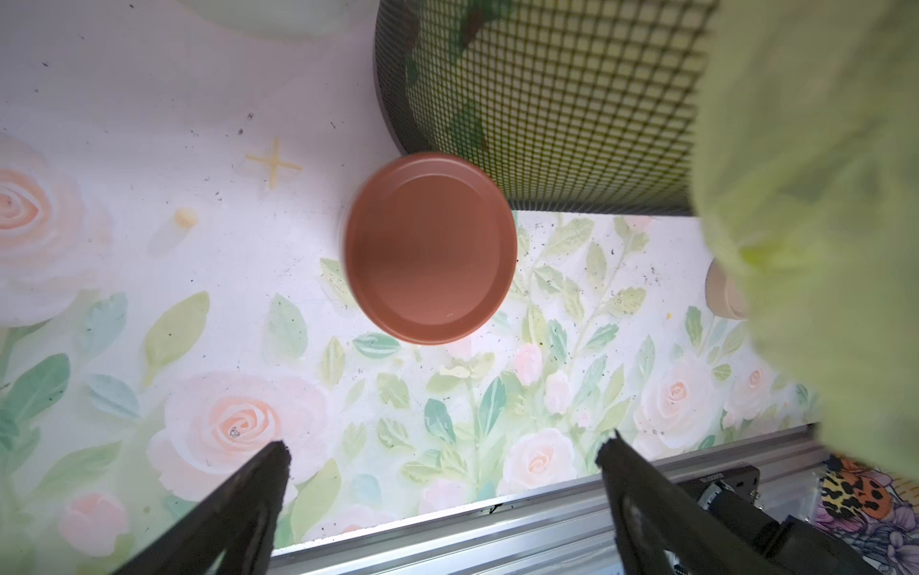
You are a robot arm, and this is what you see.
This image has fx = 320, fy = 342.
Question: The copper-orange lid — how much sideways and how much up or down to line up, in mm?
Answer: left 9, up 31

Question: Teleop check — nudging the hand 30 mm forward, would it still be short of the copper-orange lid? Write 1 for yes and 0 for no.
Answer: 1

